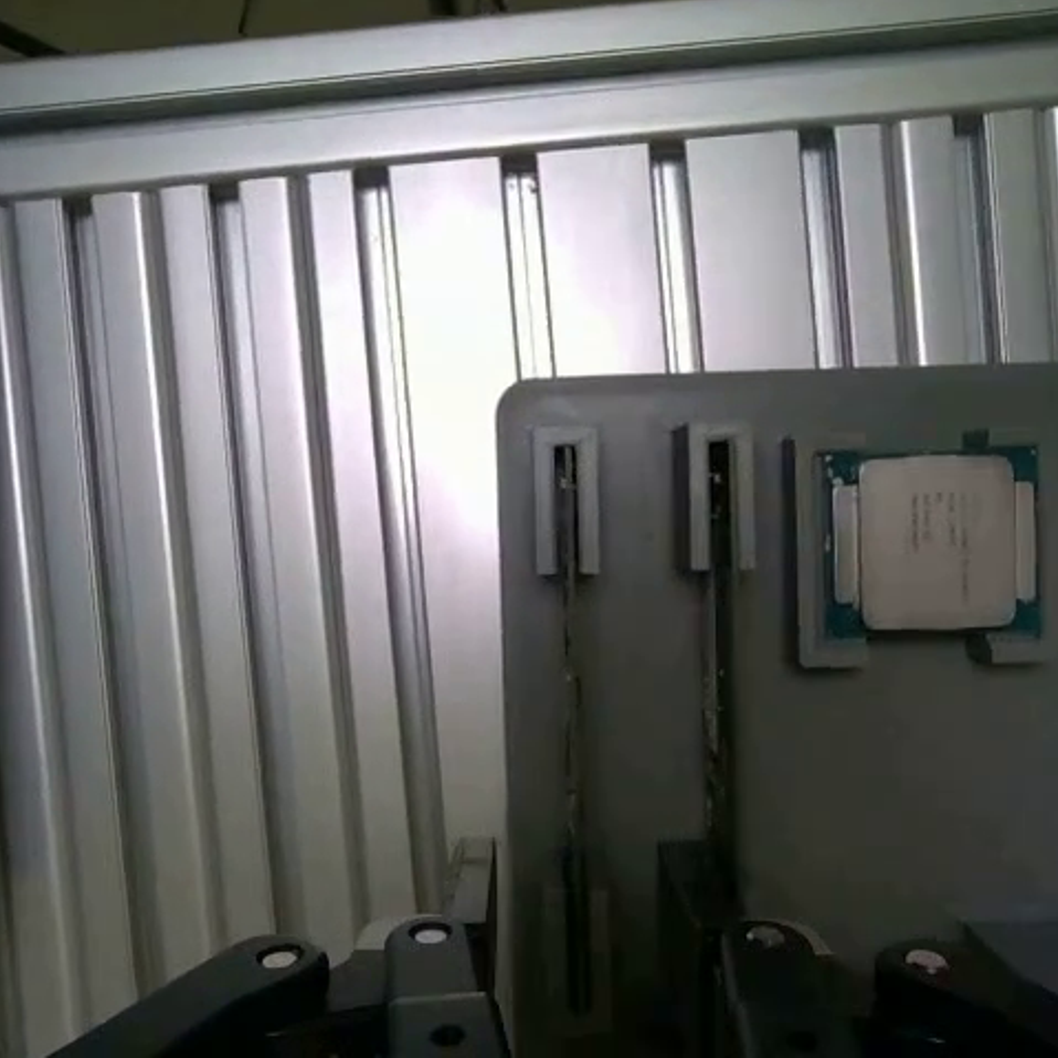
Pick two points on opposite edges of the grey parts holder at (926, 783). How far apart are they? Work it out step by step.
True span ≈ 15.2 cm
Edges: (854, 372), (869, 957)
Span in the image = √((869 - 854)² + (957 - 372)²) = 585 px
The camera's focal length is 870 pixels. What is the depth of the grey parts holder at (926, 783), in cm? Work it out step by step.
Distance from the camera = focal length · true span / span in the image = 870 · 15.2 / 585 = 22.6 cm
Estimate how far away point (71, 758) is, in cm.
23.9
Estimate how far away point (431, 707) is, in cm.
23.8
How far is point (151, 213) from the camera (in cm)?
23.7
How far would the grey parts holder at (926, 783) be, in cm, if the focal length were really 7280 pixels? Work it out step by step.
Distance from the camera = focal length · true span / span in the image = 7280 · 15.2 / 585 = 189.2 cm
